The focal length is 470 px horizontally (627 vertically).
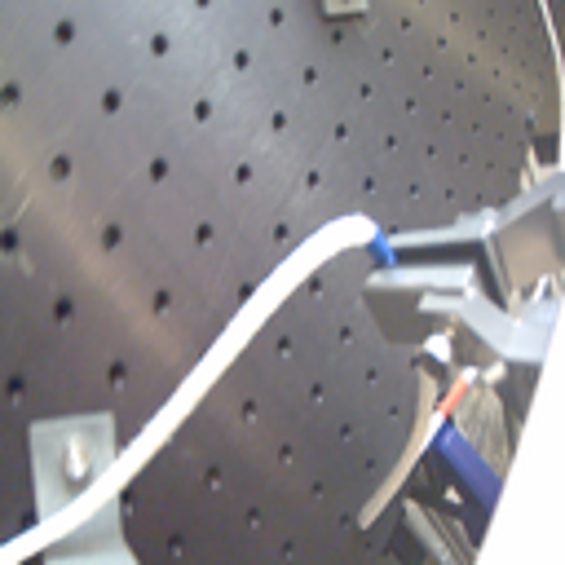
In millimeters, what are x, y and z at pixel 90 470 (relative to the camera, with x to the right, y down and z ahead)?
(-64, 45, 139)

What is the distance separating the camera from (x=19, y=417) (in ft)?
0.418

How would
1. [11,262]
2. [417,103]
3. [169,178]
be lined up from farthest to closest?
[417,103] > [169,178] > [11,262]

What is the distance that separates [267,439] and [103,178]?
0.099 metres

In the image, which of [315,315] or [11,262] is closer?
[11,262]

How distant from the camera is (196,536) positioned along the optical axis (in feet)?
0.542

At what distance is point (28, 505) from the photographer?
128 mm

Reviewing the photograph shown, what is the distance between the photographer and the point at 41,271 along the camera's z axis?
0.132 metres

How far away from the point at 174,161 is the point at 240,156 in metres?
0.027

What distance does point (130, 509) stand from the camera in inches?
5.91

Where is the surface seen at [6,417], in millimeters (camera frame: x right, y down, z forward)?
(-87, 31, 125)

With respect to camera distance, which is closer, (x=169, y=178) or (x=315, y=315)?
(x=169, y=178)

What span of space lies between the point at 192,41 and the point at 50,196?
0.220 feet

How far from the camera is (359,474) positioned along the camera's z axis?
0.714 feet

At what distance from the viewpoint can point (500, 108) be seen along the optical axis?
300 mm

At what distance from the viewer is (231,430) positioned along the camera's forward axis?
6.86 inches

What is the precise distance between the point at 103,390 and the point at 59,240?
0.130ft
